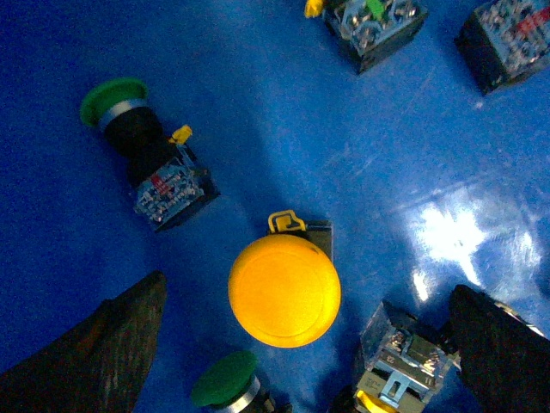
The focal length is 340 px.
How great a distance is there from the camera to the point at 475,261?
6.52 inches

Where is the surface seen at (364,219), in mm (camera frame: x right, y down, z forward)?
(46, 4, 175)

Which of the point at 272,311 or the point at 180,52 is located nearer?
the point at 272,311

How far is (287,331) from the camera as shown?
108 mm

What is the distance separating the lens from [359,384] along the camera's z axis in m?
0.15

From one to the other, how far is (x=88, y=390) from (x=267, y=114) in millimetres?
152

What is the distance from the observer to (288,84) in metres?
0.18

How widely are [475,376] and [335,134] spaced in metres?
0.12

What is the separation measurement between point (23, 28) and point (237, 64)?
0.15 meters

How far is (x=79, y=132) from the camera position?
0.21 meters

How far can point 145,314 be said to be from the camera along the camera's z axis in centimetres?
8.6

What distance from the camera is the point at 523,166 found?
16.1 centimetres

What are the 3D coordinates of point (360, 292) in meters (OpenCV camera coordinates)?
(0.044, 0.041, 0.175)

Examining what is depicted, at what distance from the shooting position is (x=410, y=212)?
0.17m

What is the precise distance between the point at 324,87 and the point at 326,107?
0.035ft

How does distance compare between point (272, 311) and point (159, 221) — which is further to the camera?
point (159, 221)
